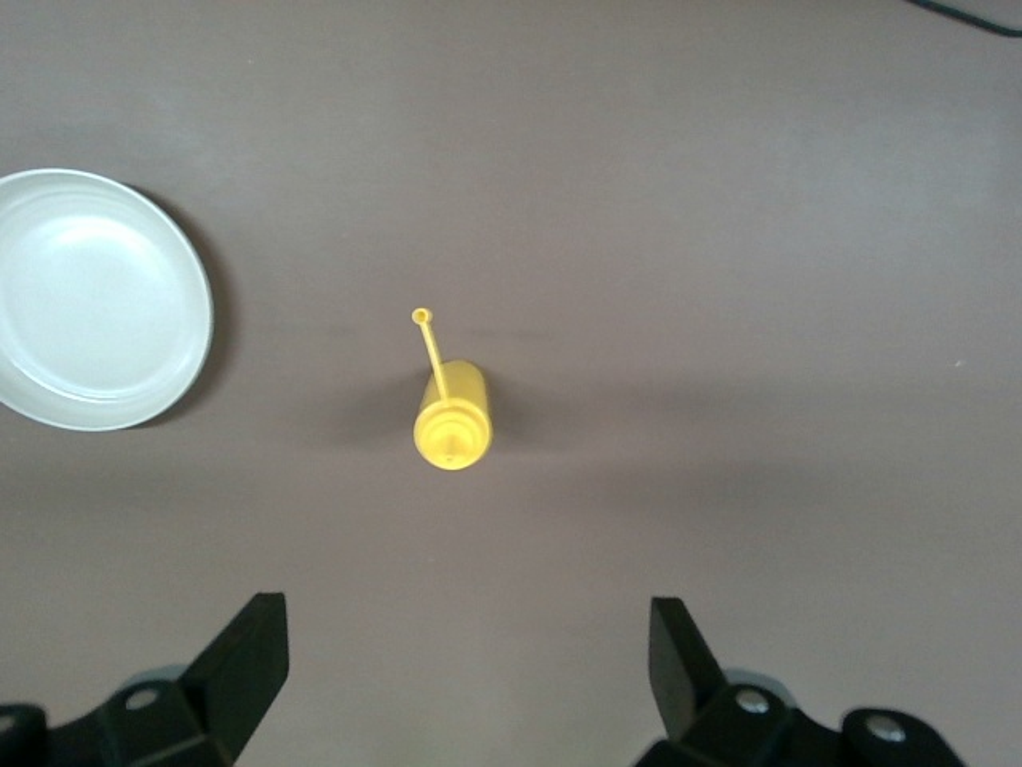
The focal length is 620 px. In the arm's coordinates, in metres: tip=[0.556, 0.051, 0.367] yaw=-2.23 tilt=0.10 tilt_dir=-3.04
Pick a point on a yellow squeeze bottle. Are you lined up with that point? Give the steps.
Yellow squeeze bottle: at (452, 424)
Where the gripper would land: (469, 417)
Offset right in the picture ≈ -0.010 m
Offset up in the picture ≈ -0.003 m
Picture right, in the arm's axes = (cos(yaw), sin(yaw)) = (cos(-2.23), sin(-2.23)) = (-0.612, -0.790)
Picture up, in the arm's axes = (-sin(yaw), cos(yaw)) = (0.790, -0.612)
Move = offset right · picture right + offset up · picture up = -0.010 · (-0.612, -0.790) + (-0.003) · (0.790, -0.612) = (0.004, 0.010) m
New position = tip + move = (0.556, 0.051) + (0.004, 0.010) = (0.560, 0.061) m
Length of the move = √(0.004² + 0.010²) = 0.011 m
Lined up (within 0.02 m)? 0.011 < 0.02, so yes
